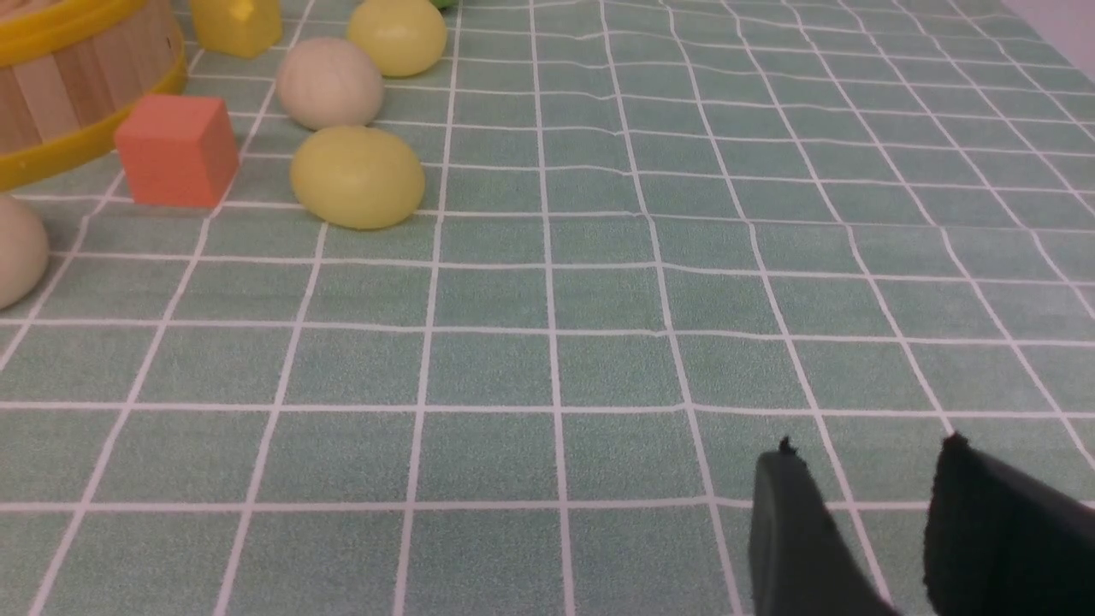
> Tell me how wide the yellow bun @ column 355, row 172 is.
It's about 5.6cm across.
